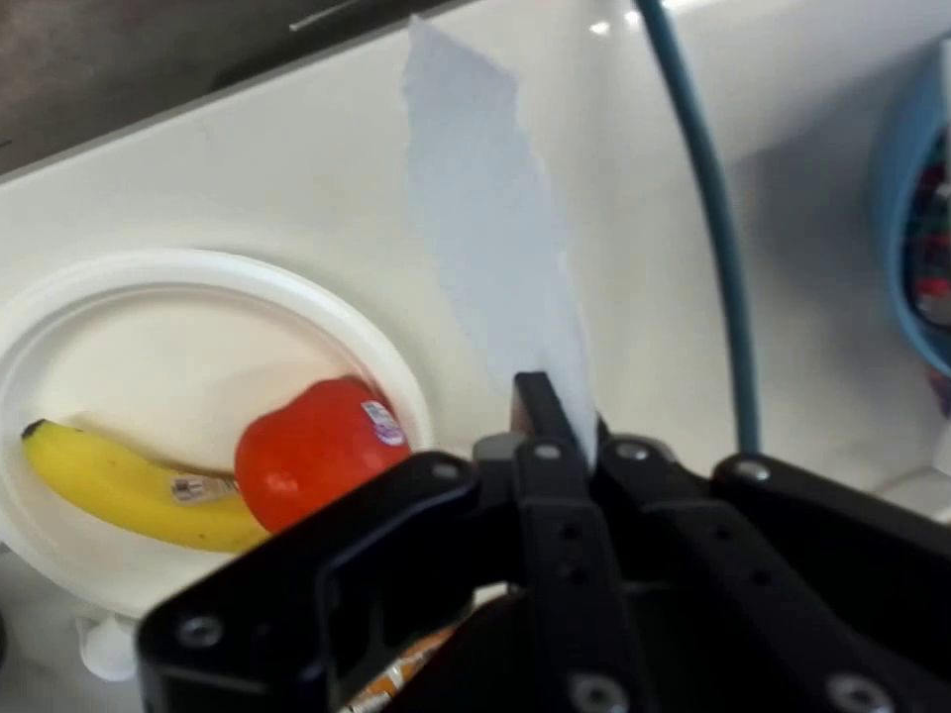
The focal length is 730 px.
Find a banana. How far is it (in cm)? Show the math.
Position in the image: (122, 486)
Opposite edges: (130, 531), (154, 457)
Apparent span = sqrt((154 - 130)**2 + (531 - 457)**2) = 78 px
Physical span ~ 3.6 cm
Depth = focal length * physical span / apparent span = 730 * 3.6 / 78 = 33.7 cm
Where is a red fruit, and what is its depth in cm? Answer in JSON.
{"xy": [318, 446], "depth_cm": 30.7}
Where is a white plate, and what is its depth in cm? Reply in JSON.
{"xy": [190, 272], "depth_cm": 31.0}
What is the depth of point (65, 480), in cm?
33.8
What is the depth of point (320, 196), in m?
0.314
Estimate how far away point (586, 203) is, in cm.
32.0
